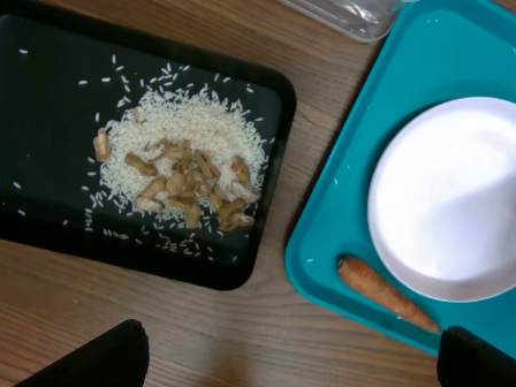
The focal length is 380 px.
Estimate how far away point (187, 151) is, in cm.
31.9
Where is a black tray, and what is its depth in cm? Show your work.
Location: (13, 127)
Opposite edges: (71, 253), (124, 29)
Span in the image = sqrt((124 - 71)^2 + (253 - 29)^2) = 230 px
Actual span ≈ 20.2 cm
Depth = focal length * actual span / span in the image = 380 * 20.2 / 230 = 33.4 cm
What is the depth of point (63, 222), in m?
0.34
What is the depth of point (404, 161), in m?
0.34
